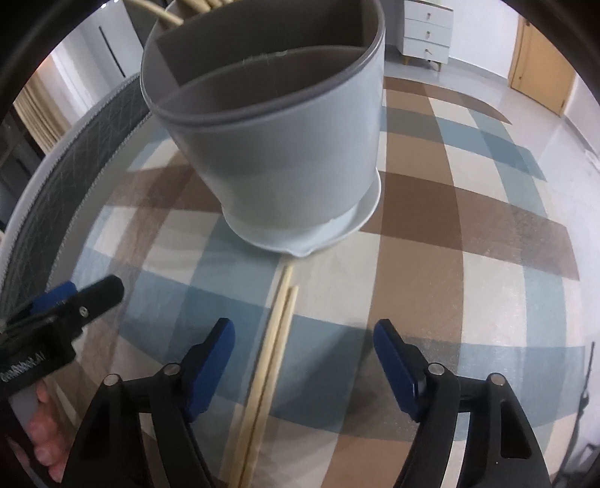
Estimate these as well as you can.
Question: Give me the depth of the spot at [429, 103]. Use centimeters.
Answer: ~22.3cm

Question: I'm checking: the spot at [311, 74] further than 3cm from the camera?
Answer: yes

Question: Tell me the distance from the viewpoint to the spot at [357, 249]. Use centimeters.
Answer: ~14.8cm

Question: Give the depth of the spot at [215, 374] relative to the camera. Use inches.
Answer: ~3.2in

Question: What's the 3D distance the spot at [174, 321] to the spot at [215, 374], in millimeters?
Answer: ~84mm

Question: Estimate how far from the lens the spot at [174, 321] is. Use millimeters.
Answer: ~143mm

